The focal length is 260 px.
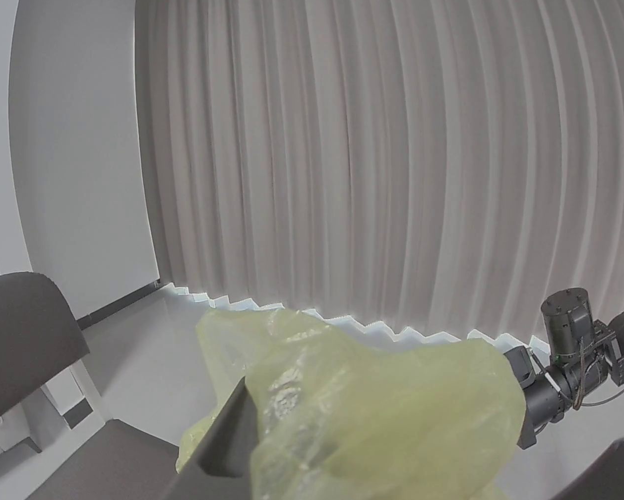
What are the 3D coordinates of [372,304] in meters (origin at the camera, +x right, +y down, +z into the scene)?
(0.344, 0.302, 1.449)

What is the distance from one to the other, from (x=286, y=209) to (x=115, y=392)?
51.19 inches

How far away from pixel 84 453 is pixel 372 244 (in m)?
1.35

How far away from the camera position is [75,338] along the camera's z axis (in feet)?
1.10

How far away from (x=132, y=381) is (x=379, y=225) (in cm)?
146.4

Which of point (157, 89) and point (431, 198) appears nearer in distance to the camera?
point (431, 198)

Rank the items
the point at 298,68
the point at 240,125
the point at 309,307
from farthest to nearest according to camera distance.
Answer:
the point at 309,307 > the point at 240,125 > the point at 298,68

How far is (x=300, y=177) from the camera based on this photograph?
1.38 meters

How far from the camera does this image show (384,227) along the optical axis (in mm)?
1342

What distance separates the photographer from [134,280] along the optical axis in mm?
1656

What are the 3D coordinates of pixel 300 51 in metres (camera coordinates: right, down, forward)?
(-0.020, -1.071, 1.177)

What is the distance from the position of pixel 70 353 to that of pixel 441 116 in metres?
1.52

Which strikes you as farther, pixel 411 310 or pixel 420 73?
pixel 411 310

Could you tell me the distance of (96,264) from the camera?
134.4cm

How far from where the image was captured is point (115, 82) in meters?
1.30

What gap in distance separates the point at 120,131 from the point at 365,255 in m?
1.88

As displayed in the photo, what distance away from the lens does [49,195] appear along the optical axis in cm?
100.1

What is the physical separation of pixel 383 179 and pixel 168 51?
1.66m

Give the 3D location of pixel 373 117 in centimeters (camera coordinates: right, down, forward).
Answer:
(31.4, -63.1, 116.3)

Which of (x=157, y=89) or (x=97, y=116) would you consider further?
(x=157, y=89)

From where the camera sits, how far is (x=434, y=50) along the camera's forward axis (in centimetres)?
97.5

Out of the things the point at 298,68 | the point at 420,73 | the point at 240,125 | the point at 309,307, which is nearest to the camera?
the point at 420,73

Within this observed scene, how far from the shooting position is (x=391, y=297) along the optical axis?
4.638 ft
